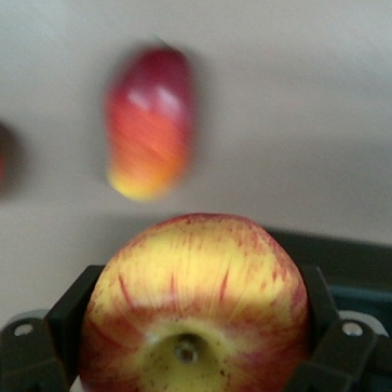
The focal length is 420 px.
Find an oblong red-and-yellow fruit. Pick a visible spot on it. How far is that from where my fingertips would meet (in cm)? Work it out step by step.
Where the fingertips would meet: pixel (201, 295), depth ~ 16.4 cm
Oblong red-and-yellow fruit: pixel (150, 136), depth ~ 30.0 cm
Ahead = object depth - fingertip depth = 30.0 - 16.4 = 13.6 cm
Right of the fingertips ~ -4.5 cm
Down from the fingertips ~ -6.3 cm
Distance = sqrt(ahead**2 + right**2 + down**2) = sqrt(13.6**2 + (-4.5)**2 + (-6.3)**2) = 15.6 cm
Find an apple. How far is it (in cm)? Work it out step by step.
Position in the image: (196, 306)
Edges: (89, 303), (308, 303)
Size in pixels = 308 - 89 = 219 px
Actual size ~ 6.7 cm
Depth = focal length * actual size / size in pixels = 420 * 6.7 / 219 = 12.8 cm
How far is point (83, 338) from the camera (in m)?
0.125
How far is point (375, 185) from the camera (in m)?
0.382
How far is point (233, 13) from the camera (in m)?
0.337
